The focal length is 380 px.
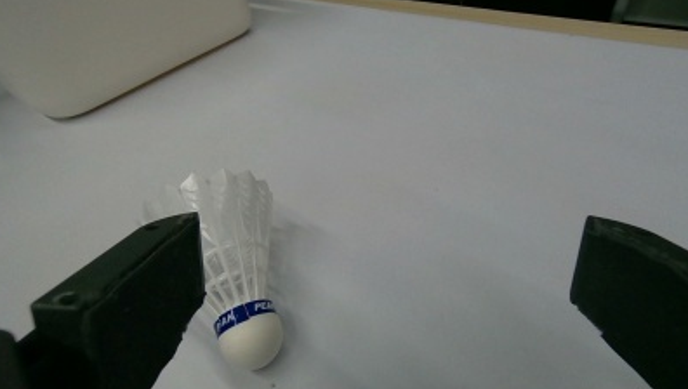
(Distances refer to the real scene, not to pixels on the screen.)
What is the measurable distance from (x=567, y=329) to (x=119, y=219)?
249 millimetres

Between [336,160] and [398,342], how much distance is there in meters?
0.128

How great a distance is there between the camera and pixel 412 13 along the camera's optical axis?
0.429 metres

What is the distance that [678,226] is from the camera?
6.77 inches

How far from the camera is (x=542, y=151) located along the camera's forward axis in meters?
0.223

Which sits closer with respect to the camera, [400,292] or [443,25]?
[400,292]

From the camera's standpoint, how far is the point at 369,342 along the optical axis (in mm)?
157

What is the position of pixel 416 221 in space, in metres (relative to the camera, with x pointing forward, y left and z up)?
(0.199, -0.038, -0.014)

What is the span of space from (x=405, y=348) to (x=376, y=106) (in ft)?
0.619

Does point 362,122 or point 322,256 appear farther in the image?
point 362,122

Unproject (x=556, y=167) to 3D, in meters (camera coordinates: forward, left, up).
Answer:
(0.212, -0.121, 0.015)

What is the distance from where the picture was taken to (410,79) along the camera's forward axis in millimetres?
313

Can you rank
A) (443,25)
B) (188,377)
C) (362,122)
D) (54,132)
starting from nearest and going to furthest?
1. (188,377)
2. (362,122)
3. (54,132)
4. (443,25)

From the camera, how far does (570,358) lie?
0.139 meters

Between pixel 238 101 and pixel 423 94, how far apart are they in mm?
156

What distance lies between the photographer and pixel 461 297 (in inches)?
6.46

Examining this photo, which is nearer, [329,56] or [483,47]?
[483,47]

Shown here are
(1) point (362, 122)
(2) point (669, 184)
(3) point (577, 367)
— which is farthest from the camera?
(1) point (362, 122)

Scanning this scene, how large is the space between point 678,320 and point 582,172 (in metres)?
0.165

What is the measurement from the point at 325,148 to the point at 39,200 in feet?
0.672

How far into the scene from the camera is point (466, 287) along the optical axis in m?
0.167

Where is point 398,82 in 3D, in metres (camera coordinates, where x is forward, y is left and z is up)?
(0.312, -0.045, 0.093)

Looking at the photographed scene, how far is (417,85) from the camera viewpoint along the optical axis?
30.4 cm
